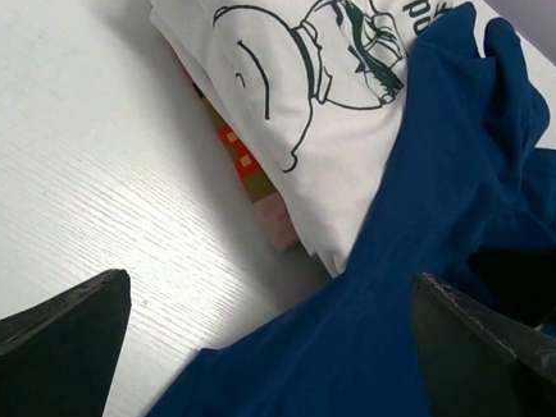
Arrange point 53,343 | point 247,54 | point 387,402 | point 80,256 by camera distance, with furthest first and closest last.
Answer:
point 387,402 > point 80,256 > point 247,54 > point 53,343

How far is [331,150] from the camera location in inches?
11.72

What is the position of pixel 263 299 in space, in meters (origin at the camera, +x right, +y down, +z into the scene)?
(-0.011, 0.068, 0.374)

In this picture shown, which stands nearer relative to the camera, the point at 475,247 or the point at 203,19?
the point at 203,19

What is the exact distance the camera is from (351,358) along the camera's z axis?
0.376 m

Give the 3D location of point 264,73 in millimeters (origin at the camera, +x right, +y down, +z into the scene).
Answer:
(-7, -76, 288)

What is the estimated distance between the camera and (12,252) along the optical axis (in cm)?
31.8

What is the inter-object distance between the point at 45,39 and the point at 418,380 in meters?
0.382

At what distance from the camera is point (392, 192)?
307 mm

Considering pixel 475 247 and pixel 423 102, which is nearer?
pixel 423 102

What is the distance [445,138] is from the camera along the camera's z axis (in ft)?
1.090

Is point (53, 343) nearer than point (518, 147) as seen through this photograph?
Yes

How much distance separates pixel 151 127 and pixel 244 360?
0.180 meters

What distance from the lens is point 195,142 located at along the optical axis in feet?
1.255

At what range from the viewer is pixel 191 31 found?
0.327 metres

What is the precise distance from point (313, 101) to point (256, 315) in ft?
0.535

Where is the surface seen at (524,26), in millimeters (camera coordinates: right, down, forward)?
(285, -210, 579)

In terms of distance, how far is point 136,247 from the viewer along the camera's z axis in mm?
348

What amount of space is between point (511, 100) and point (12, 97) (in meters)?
0.348

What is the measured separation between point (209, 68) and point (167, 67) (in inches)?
2.66

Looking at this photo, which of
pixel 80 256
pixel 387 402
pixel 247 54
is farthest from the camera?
pixel 387 402

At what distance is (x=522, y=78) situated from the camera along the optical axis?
1.203 feet

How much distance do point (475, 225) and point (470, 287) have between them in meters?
0.060
